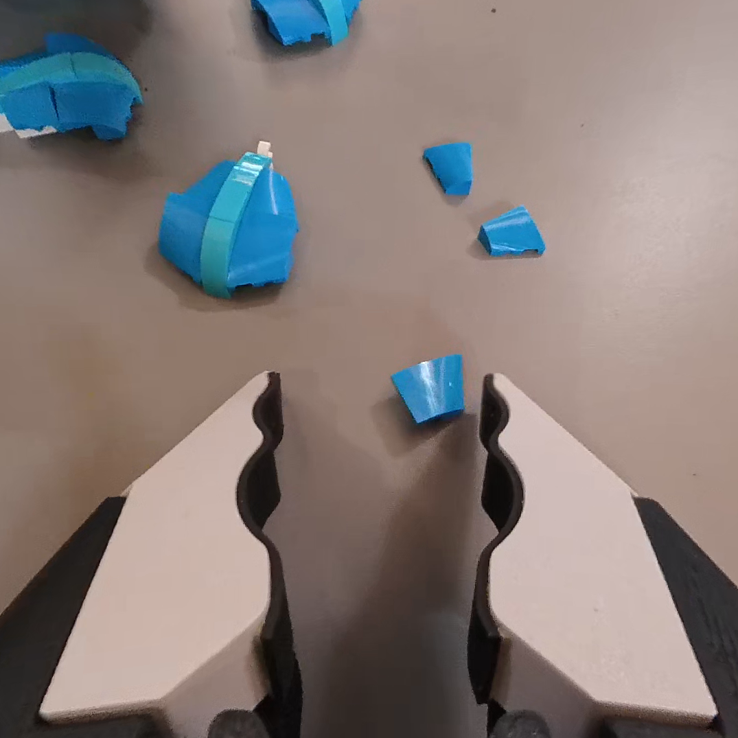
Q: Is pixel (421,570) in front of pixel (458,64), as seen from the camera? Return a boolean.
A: true
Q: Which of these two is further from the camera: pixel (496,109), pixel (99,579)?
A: pixel (496,109)
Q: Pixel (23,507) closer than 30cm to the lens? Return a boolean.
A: true
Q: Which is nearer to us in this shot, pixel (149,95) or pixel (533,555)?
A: pixel (533,555)
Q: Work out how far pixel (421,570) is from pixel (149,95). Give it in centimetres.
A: roughly 18.5cm
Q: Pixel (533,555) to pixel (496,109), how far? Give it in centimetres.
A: roughly 17.6cm
